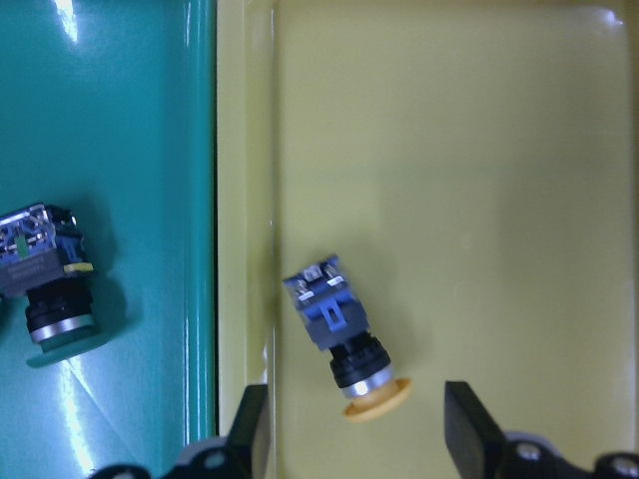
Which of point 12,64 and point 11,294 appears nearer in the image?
point 11,294

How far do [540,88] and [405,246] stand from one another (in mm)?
116

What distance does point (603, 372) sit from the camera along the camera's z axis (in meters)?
0.260

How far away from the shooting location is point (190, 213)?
23.3 centimetres

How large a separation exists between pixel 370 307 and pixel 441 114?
11.5 cm

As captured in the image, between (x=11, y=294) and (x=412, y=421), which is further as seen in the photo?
(x=412, y=421)

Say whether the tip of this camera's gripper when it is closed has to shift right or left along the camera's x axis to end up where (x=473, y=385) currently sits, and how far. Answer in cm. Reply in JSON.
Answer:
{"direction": "right", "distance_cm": 7.3}

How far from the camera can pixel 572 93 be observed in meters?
0.259

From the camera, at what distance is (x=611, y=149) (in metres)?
0.259

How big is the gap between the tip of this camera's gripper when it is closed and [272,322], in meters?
0.102

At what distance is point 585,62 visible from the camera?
0.850 feet

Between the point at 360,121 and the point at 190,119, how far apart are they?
0.091m

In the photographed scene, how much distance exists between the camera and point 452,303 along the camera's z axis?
0.849 ft

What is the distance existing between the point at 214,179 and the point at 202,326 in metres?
0.074

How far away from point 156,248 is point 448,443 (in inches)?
7.04

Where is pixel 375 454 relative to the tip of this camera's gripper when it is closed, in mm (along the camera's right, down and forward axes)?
(18, 62, 98)

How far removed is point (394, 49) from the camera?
257mm

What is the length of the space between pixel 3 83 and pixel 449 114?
0.246 m

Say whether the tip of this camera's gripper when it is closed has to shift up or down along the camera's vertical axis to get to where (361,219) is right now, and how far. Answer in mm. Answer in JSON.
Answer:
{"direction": "up", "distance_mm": 69}

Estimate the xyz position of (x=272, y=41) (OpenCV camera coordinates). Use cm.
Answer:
(-2.7, -10.9, 25.6)

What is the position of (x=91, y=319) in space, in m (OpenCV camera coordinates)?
(-0.117, 0.041, 0.235)

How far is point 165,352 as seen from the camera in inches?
10.04

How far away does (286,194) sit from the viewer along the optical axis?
0.841ft

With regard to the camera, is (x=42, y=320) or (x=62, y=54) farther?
(x=62, y=54)

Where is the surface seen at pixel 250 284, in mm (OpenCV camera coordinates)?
(-36, 23, 232)
